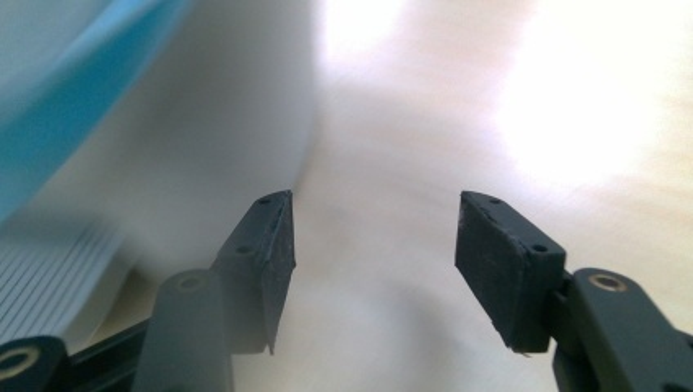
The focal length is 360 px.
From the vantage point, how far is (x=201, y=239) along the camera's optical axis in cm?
15.0

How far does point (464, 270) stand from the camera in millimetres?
97

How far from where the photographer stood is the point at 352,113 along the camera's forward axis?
7.68 inches

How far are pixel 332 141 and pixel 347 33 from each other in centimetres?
10.7

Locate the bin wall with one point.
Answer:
(203,123)

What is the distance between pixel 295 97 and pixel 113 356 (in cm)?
16.7

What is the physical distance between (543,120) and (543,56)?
0.066 m

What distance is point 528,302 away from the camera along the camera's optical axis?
72 millimetres

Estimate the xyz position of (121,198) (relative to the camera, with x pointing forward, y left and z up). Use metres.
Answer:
(0.165, 0.105, -0.001)

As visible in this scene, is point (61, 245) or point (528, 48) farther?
point (528, 48)

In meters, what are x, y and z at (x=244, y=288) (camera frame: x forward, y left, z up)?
(0.071, 0.020, -0.018)

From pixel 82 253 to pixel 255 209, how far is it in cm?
10.3

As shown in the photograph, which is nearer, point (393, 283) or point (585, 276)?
point (585, 276)

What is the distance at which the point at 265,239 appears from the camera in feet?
0.253

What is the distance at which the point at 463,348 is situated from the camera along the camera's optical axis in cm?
12.3

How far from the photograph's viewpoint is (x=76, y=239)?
0.492 ft

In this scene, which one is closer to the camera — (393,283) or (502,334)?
(502,334)

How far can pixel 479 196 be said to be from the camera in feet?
0.317
